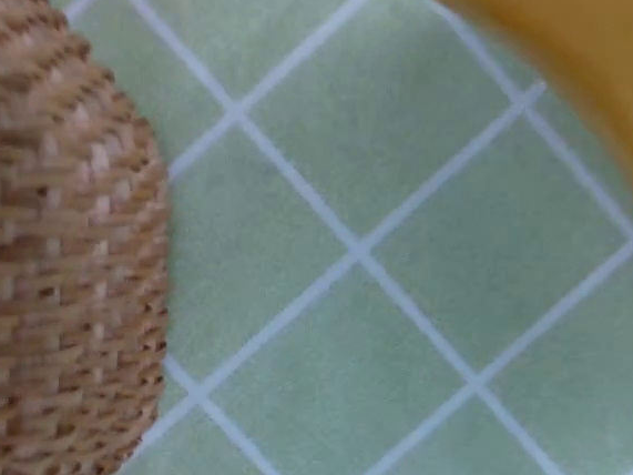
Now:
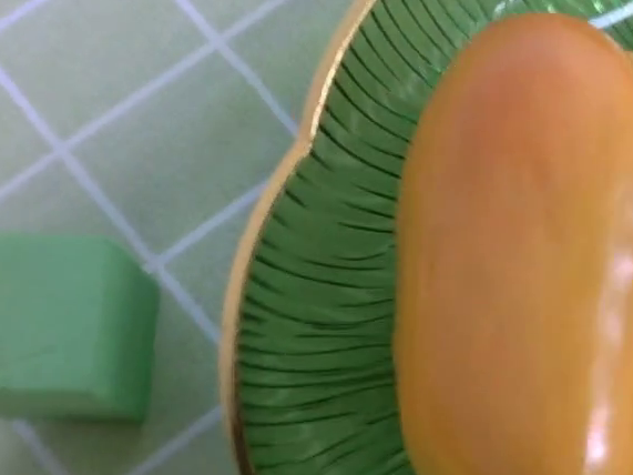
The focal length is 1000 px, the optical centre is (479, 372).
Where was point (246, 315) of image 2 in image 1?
out of view
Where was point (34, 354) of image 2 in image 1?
out of view
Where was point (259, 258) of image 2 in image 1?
out of view
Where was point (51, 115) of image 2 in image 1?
out of view
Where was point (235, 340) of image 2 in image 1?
out of view
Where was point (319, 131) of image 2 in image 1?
out of view
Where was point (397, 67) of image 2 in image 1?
out of view
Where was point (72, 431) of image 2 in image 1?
out of view
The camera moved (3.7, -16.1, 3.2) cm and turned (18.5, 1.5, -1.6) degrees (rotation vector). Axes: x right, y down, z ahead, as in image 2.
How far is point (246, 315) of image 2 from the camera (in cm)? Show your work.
Same point in image 1: out of view, so can't triangulate
Depth by eye ≈ 20.9 cm
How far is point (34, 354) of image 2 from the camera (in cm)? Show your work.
Same point in image 1: out of view, so can't triangulate
Depth by eye ≈ 21.4 cm
